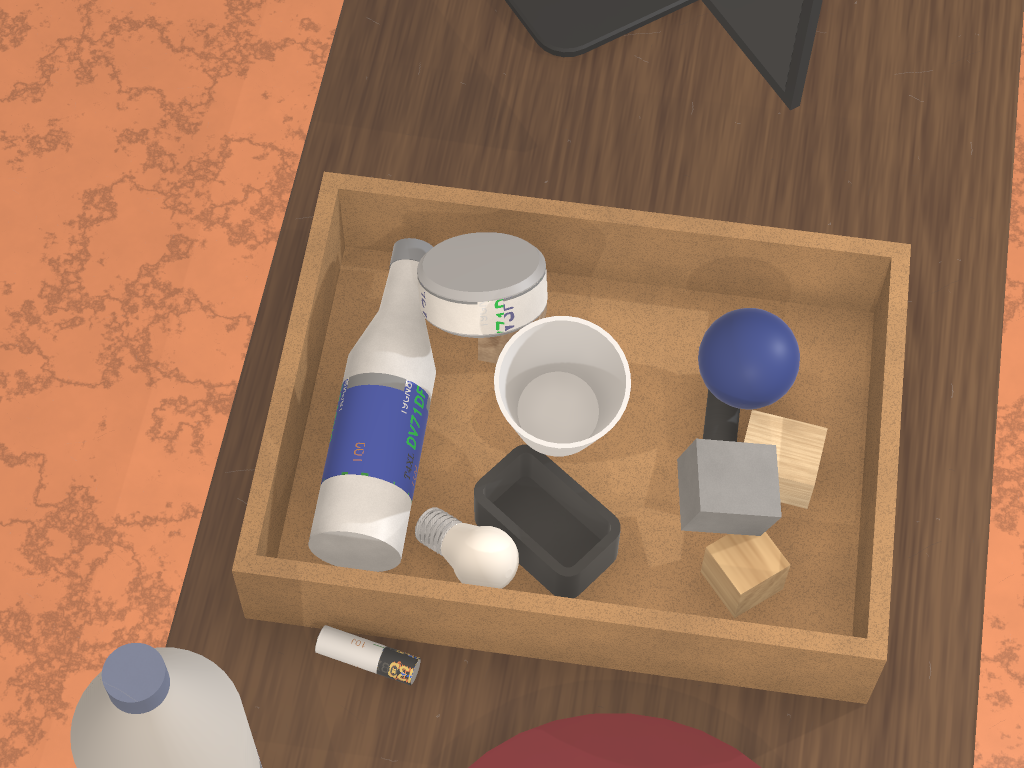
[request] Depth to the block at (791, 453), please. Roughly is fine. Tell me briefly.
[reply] 1.3 metres.
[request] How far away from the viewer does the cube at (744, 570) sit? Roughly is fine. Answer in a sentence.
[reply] The depth is 1.3 metres.
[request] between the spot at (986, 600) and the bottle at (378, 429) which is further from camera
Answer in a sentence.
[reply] The spot at (986, 600) is the farther one.
